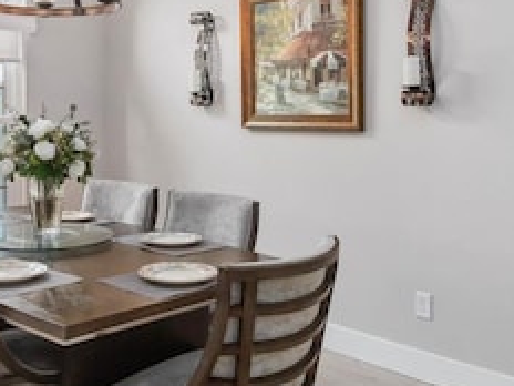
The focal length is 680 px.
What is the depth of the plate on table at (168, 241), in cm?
286.3
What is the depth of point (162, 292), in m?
2.213
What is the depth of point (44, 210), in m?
2.896
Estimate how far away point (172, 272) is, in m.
2.315
